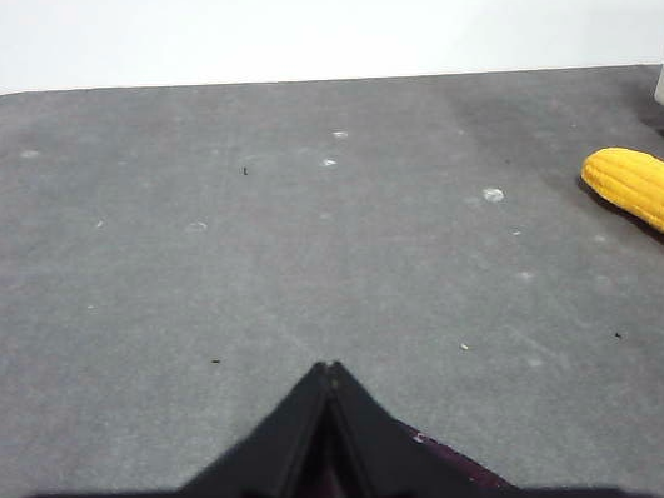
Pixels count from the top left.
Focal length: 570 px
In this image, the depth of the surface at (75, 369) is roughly 300 millimeters.
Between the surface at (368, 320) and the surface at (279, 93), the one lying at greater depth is the surface at (279, 93).
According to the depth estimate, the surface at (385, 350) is 306 millimeters from the camera.
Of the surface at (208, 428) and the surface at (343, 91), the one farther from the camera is the surface at (343, 91).
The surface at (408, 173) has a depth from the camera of 495 millimeters.
